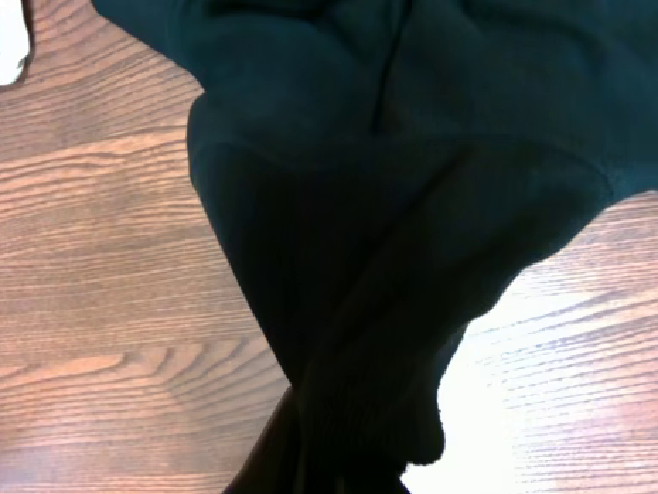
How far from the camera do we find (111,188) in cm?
32.4

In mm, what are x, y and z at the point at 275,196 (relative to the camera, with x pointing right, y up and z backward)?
(-34, 32, -287)

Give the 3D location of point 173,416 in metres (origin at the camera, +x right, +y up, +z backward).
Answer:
(-0.129, -0.141, -0.378)

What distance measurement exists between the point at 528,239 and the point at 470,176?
55mm

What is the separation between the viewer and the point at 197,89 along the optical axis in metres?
0.298

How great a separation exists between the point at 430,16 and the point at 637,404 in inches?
11.82

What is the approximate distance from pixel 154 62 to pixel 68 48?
6.0 cm

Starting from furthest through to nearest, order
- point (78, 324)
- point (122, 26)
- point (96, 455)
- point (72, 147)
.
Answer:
point (96, 455) > point (78, 324) > point (72, 147) > point (122, 26)

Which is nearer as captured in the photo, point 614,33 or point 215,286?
point 614,33

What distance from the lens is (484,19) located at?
26.2cm

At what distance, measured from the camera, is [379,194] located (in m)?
0.278

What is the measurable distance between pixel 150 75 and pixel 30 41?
0.085 m

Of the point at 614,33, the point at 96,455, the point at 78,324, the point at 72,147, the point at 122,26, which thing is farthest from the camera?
the point at 96,455

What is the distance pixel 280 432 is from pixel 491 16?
26.8 cm

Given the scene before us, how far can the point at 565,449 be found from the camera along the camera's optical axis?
0.345m

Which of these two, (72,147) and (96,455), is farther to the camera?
(96,455)

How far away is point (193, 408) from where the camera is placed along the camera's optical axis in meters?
0.373

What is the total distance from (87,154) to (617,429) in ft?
1.410

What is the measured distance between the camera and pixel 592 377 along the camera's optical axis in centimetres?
32.5

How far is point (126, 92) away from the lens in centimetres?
30.3

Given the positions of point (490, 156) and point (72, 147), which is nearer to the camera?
point (490, 156)

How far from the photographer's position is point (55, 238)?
0.341 metres

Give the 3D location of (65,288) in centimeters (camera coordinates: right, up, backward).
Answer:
(-20.5, -3.2, -35.3)
